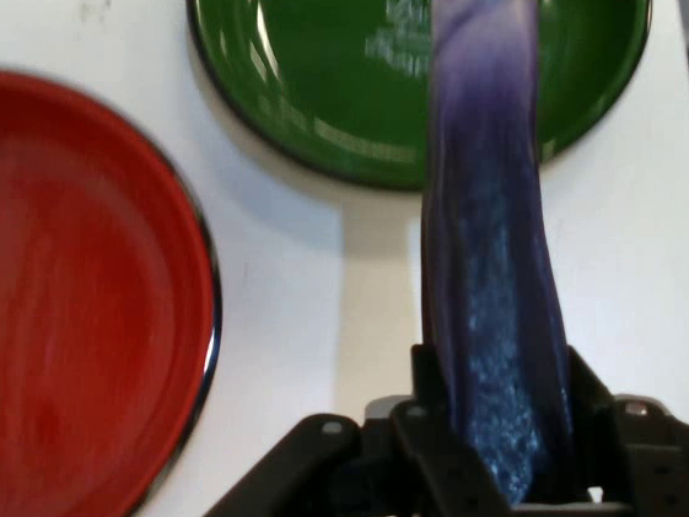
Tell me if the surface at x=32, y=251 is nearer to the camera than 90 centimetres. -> Yes.
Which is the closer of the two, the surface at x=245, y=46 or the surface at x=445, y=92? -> The surface at x=445, y=92.
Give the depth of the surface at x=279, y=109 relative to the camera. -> Around 36.6 centimetres.
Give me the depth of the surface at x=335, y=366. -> Around 34.6 centimetres.
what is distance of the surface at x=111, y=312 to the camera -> Around 35.0 centimetres.
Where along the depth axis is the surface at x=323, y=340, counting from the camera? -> Around 35.0 centimetres.
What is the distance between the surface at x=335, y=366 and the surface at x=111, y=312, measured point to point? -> Around 10.7 centimetres.
